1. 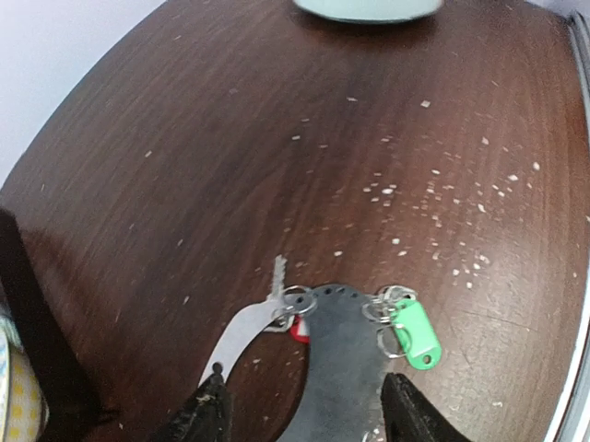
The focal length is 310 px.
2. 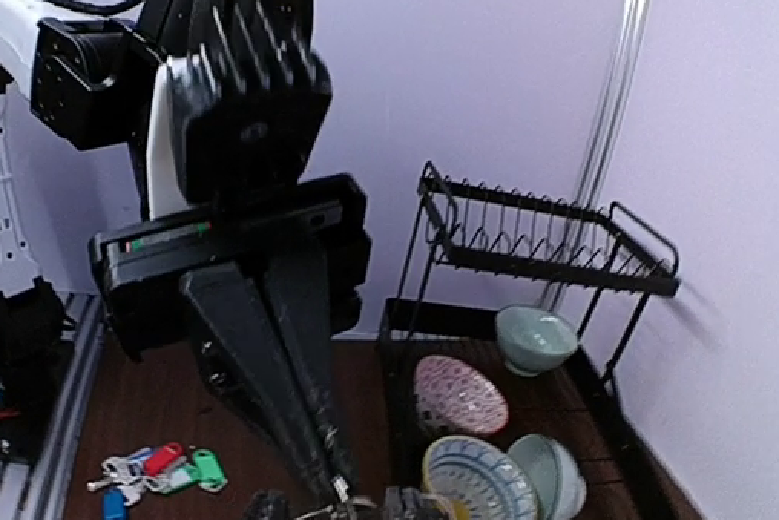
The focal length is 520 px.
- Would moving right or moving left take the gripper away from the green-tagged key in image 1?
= left
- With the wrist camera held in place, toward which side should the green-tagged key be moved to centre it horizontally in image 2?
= right
